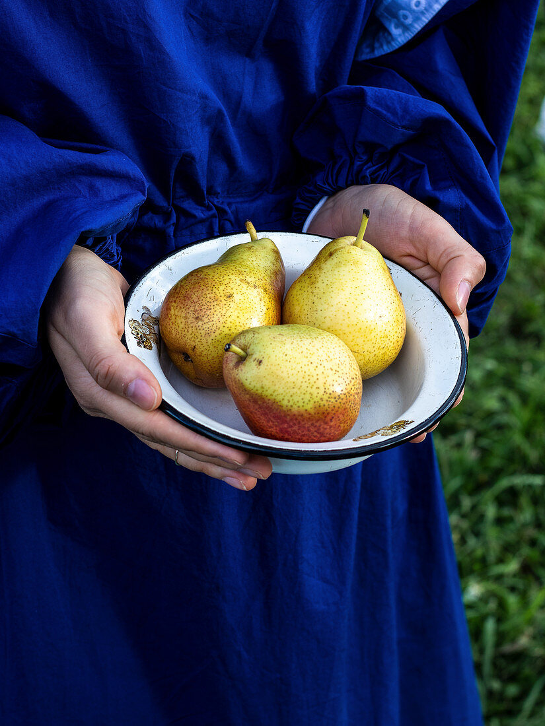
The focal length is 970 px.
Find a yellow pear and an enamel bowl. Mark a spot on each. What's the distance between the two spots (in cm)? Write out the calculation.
Yellow pear: at (351, 300), depth ≈ 61.5 cm
Enamel bowl: at (380, 397), depth ≈ 62.8 cm
Gap across the image ≈ 6.5 cm
Depth gap = 62.8 - 61.5 = 1.3 cm
Straight-line distance = sqrt(gap across the image^2 + depth gap^2) = sqrt(6.5^2 + 1.3^2) = 6.6 cm
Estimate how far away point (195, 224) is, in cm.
67.4
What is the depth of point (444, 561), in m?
0.82
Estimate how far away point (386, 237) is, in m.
0.70
